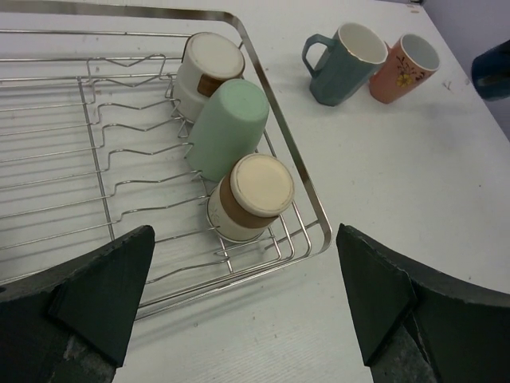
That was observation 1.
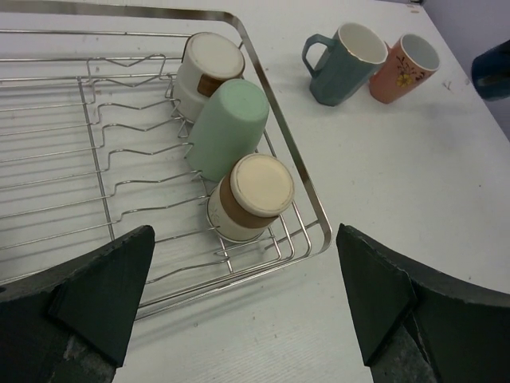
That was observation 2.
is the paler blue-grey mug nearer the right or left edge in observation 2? right
